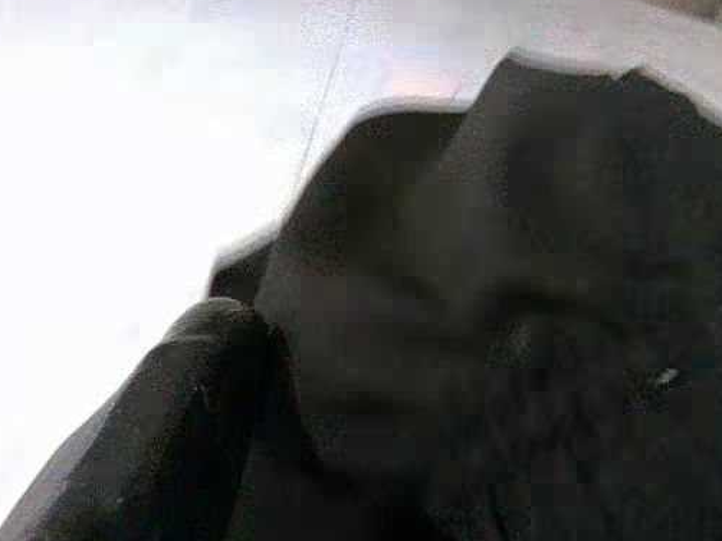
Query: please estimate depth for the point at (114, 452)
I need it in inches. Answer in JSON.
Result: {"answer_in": 2.4}
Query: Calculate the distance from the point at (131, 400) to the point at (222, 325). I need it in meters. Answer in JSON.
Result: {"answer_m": 0.018}
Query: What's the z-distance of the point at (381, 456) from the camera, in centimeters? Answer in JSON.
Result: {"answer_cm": 8.1}
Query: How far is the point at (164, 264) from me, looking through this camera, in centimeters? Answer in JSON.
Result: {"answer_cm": 22.3}
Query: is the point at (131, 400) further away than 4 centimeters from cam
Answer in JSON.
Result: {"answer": true}
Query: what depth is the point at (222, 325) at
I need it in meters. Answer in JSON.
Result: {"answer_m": 0.083}
